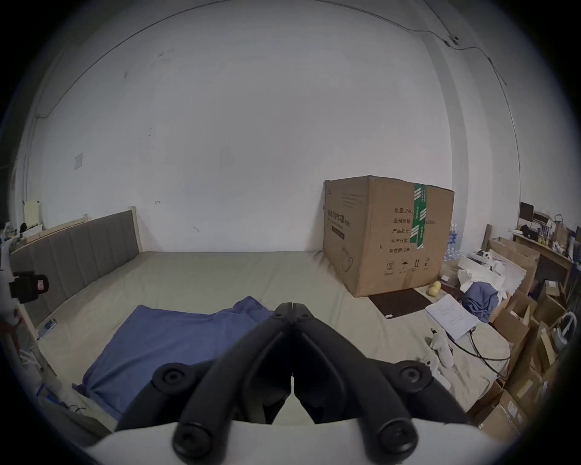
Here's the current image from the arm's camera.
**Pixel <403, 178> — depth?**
Around 46.8 inches

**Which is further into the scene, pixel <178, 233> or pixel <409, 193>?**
Pixel <178, 233>

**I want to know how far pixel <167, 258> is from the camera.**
Around 39.8 inches

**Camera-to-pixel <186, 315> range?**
Around 20.1 inches

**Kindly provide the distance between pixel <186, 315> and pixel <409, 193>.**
Around 38.1 inches

